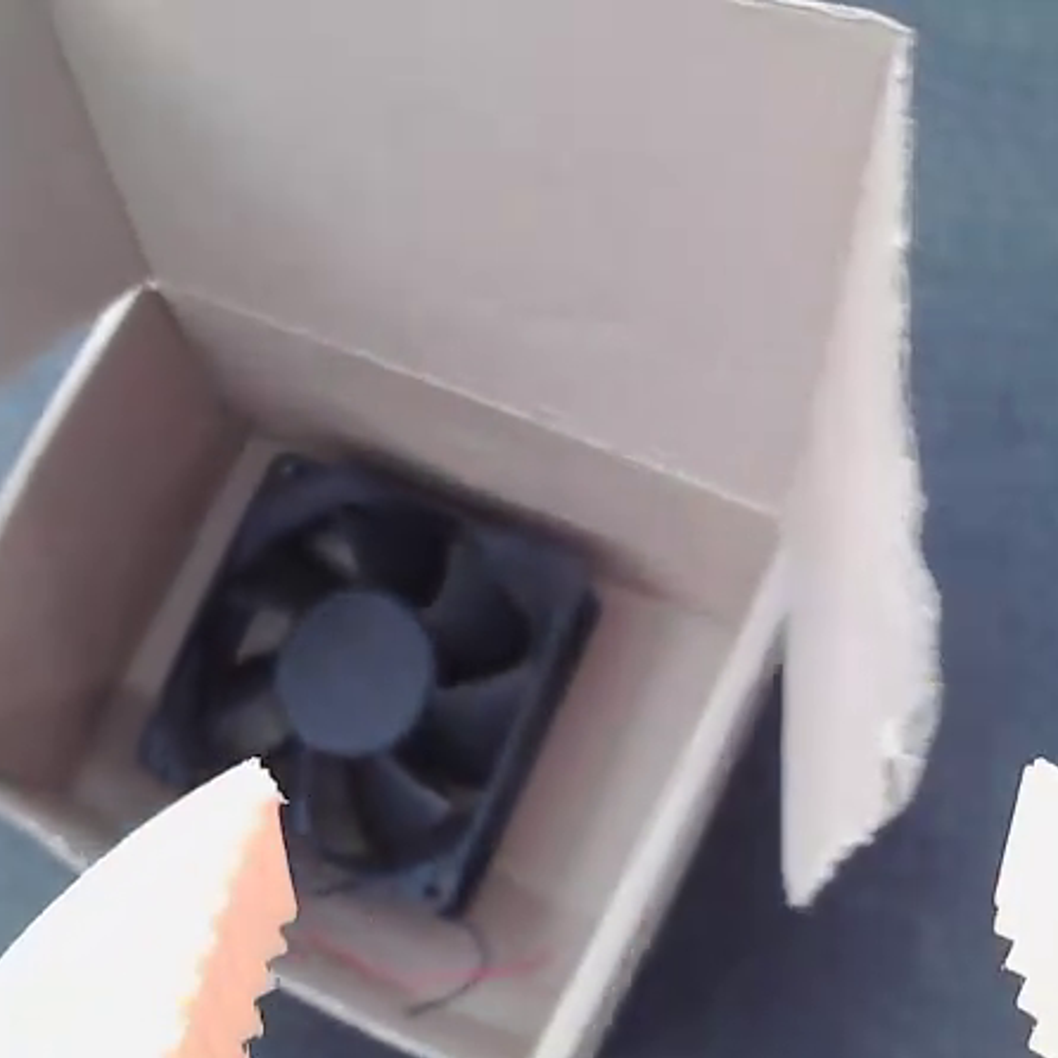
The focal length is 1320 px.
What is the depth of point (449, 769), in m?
0.321
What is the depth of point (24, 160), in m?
0.231
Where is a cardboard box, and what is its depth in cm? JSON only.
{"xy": [556, 259], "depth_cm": 22.4}
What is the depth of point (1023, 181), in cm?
38.7
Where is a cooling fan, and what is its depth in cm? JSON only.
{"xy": [383, 646], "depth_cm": 32.0}
